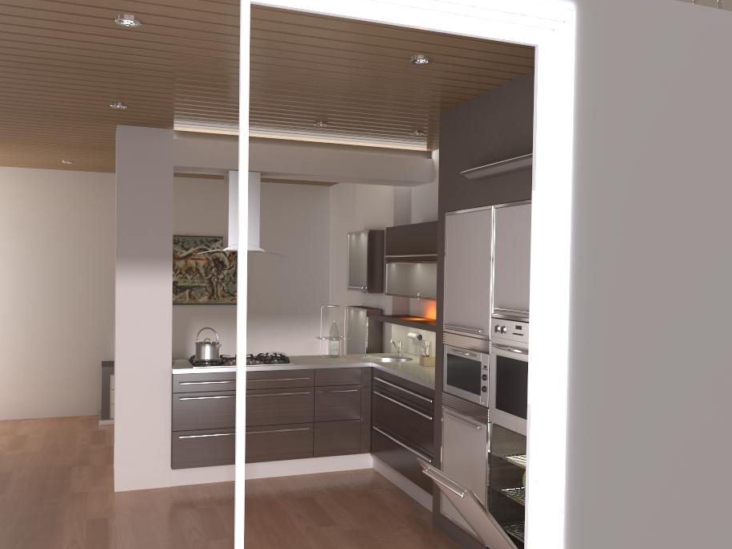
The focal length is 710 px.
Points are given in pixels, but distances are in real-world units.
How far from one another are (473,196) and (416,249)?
1.48m

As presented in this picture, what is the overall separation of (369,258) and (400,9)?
443 centimetres

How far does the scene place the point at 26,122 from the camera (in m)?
5.23

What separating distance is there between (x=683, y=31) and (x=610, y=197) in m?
0.72

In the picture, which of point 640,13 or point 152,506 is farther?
point 152,506

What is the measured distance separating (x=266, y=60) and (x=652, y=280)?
2111 mm

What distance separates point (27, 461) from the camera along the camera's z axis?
6.06 m

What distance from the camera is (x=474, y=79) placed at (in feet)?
12.5

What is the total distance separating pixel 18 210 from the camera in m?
7.68

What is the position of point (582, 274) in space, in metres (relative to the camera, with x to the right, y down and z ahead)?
(0.77, 0.00, 2.54)

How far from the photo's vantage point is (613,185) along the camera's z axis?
2.58 m

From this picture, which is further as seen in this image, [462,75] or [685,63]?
[462,75]

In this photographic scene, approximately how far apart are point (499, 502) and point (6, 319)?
591cm

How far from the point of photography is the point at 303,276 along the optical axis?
878cm

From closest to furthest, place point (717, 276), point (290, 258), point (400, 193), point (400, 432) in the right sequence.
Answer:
1. point (717, 276)
2. point (400, 432)
3. point (400, 193)
4. point (290, 258)

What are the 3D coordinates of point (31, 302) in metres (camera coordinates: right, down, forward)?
(-3.60, 0.31, 7.73)

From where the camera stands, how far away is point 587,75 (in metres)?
2.53

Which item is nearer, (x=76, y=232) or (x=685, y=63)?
(x=685, y=63)

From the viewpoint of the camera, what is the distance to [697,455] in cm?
273

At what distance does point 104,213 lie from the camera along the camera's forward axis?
7.98m

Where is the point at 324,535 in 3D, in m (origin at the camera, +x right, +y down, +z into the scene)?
(-0.26, 1.64, 4.44)

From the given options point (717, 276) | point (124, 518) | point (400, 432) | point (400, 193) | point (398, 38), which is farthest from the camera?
point (400, 193)

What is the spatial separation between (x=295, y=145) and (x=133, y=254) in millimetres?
1522
